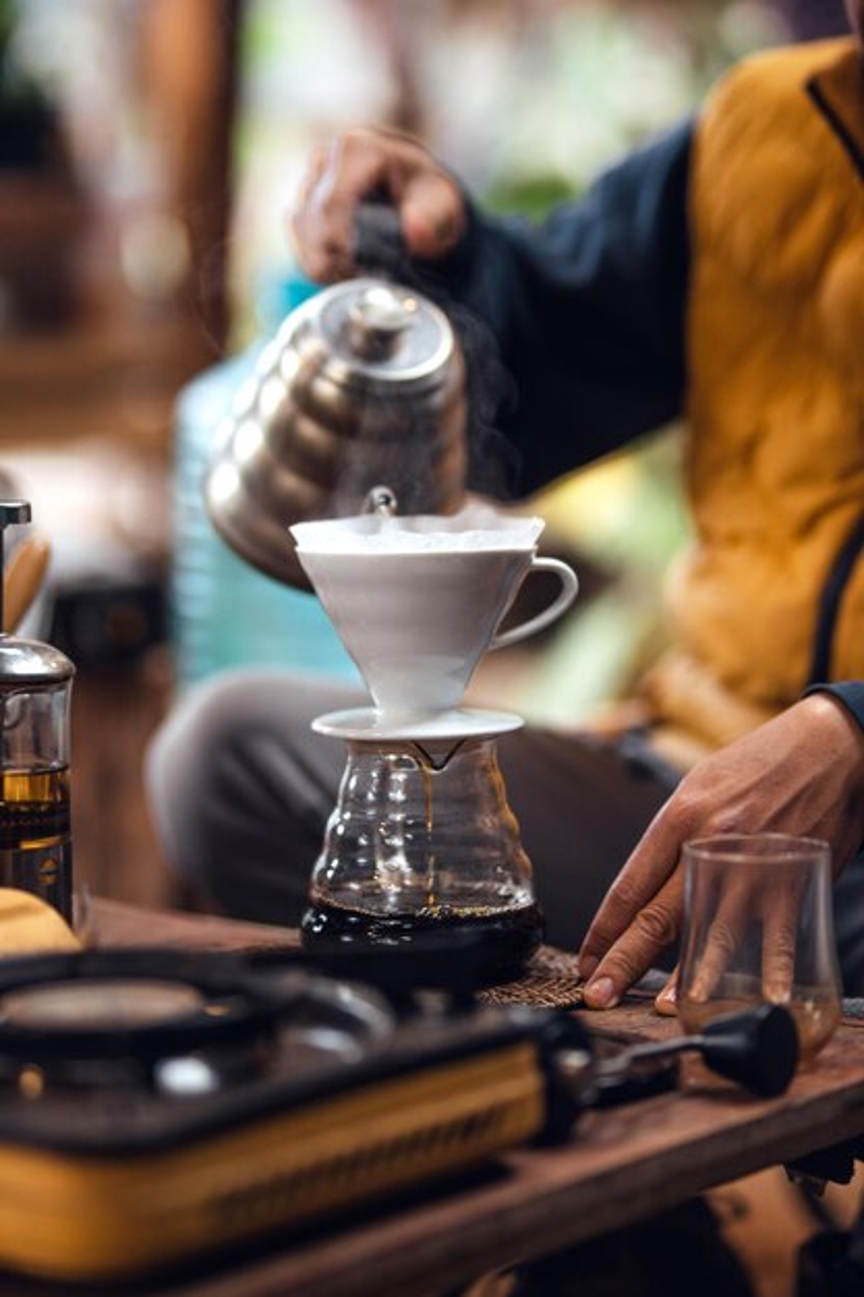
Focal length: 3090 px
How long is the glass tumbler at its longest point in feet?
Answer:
0.3 feet.
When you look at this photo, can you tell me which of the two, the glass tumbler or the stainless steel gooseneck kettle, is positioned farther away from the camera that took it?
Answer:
The stainless steel gooseneck kettle.
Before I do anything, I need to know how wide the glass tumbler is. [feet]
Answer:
0.2 feet.
